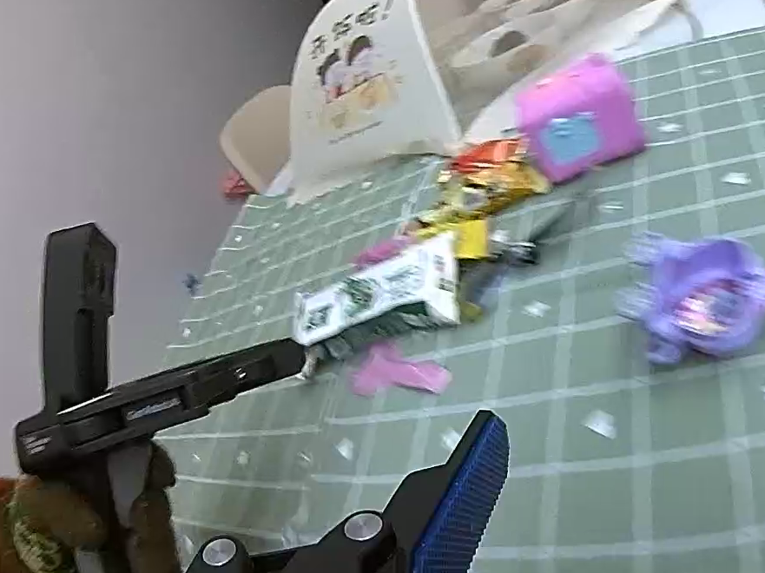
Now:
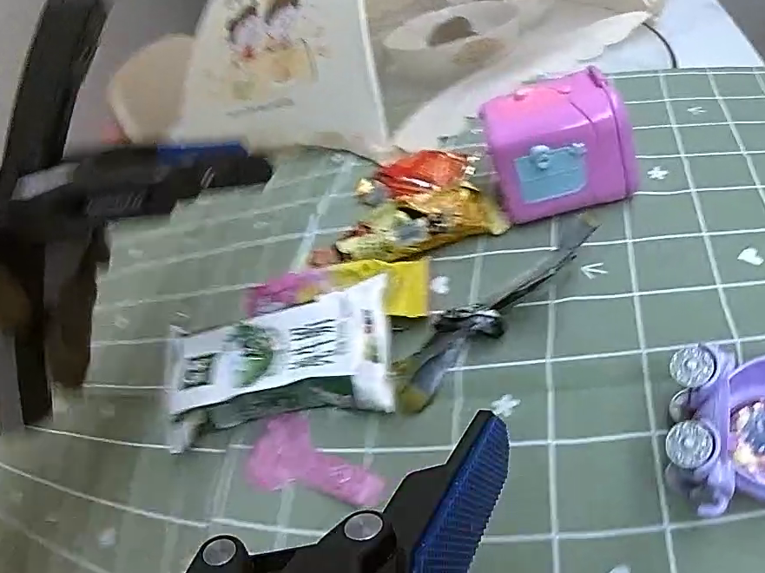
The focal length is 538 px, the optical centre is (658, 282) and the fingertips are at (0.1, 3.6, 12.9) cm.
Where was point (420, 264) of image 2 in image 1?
[482, 222]
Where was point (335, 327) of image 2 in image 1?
[415, 270]
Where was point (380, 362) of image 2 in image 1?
[449, 290]
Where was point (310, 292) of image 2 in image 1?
[398, 251]
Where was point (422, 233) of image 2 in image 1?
[482, 199]
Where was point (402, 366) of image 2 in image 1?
[463, 291]
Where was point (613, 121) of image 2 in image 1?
[615, 91]
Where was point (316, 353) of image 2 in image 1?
[402, 290]
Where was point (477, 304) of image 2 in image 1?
[522, 243]
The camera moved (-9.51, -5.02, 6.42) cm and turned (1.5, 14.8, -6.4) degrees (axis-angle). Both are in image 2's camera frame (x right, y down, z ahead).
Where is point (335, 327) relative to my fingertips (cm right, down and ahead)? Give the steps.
Match in image 1: (415, 270)
Lens distortion: too large to triangulate
Estimated depth ≈ 25.9 cm
Right of the camera ≈ -17.9 cm
Down from the camera ≈ 2.5 cm
From the fingertips = (right, down, depth) − fingertips = (-17.9, 2.5, 25.9) − (0.1, 3.6, 12.9) = (-18.0, -1.1, 13.0) cm
Is that point where the fingertips would close? no
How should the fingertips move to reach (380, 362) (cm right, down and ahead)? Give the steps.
Match in image 1: (449, 290)
Lens distortion: too large to triangulate
Estimated depth ≈ 25.5 cm
Right of the camera ≈ -14.7 cm
Down from the camera ≈ 4.2 cm
From the fingertips = (right, down, depth) − fingertips = (-14.7, 4.2, 25.5) − (0.1, 3.6, 12.9) = (-14.8, 0.6, 12.6) cm
Is that point where the fingertips would close? no
